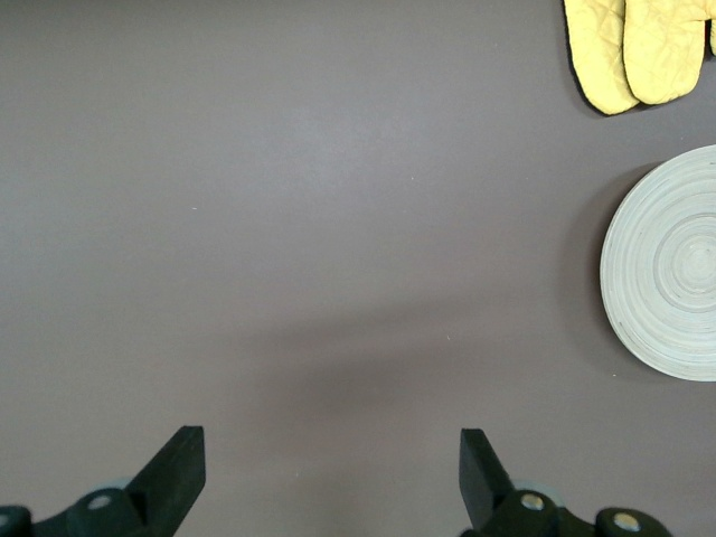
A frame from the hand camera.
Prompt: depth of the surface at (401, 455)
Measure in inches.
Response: About 23.4 in.

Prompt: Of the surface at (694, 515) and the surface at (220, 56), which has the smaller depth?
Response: The surface at (220, 56).

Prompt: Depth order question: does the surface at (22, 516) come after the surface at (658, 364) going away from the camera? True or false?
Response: False.

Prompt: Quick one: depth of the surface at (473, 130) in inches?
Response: About 21.3 in.

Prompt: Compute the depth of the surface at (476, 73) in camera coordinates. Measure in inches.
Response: About 21.0 in.

